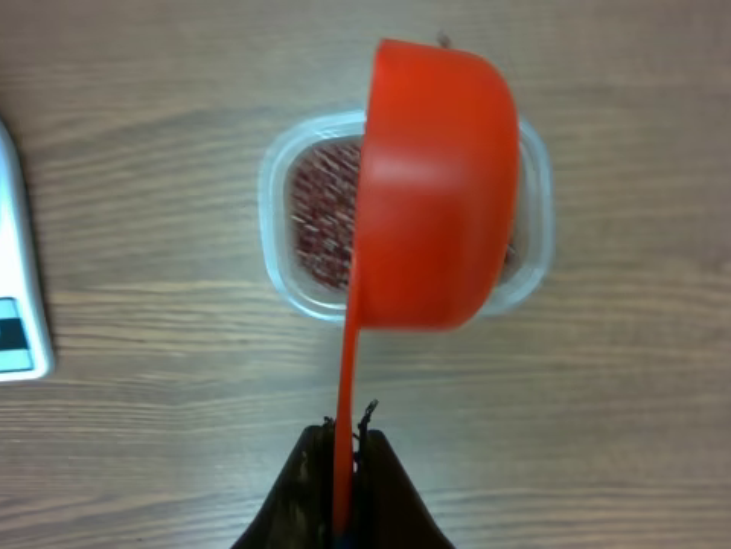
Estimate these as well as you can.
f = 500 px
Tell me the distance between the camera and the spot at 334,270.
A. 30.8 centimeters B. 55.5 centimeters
A
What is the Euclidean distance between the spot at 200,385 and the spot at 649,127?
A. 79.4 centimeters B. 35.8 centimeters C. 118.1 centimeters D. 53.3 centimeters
B
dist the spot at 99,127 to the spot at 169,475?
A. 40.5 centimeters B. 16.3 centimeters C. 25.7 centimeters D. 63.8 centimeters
C
